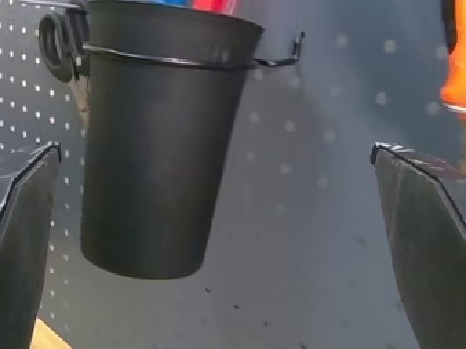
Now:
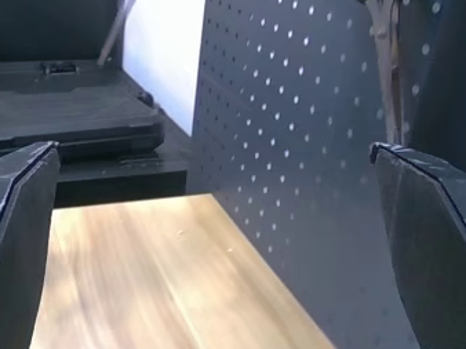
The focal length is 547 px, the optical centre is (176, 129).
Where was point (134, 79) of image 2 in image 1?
out of view
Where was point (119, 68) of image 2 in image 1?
out of view
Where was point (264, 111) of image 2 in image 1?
hidden
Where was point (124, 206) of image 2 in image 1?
out of view
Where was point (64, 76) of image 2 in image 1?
out of view
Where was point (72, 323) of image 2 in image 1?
out of view
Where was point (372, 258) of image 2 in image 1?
[116, 290]
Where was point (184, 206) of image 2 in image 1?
out of view
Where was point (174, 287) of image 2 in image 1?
out of view
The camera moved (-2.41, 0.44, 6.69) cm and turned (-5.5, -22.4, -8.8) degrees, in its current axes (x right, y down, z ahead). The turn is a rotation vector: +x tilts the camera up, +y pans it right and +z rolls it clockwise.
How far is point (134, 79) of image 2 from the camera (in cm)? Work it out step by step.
Same point in image 1: out of view, so can't triangulate
Depth by eye ≈ 131.9 cm
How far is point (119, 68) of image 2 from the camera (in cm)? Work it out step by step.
Same point in image 1: out of view, so can't triangulate
Depth by eye ≈ 136.0 cm
